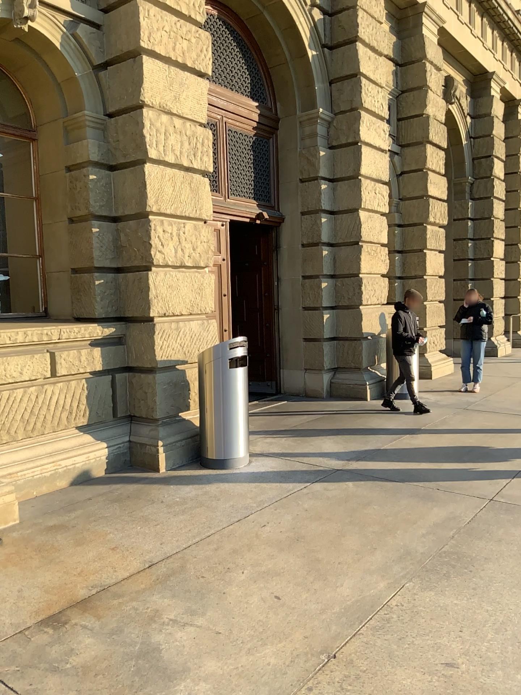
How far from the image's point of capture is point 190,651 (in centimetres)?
269

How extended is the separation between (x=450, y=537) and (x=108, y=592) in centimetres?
221

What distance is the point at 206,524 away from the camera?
4.20 meters

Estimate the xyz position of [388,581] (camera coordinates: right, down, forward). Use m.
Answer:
(0.74, 1.38, 3.30)

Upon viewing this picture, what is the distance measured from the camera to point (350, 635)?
2.79 m

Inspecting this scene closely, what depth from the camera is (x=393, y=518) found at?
420 centimetres

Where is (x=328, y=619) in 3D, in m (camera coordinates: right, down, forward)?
(0.35, 1.42, 2.92)

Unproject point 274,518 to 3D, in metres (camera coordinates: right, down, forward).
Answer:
(0.11, 1.32, 4.27)

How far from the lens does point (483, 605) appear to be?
3025 mm

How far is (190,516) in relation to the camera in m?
4.37

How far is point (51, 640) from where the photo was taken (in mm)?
2809

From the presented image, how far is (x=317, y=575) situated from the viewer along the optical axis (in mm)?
3379

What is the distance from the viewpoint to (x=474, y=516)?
418cm

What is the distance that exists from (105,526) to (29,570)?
0.70 metres
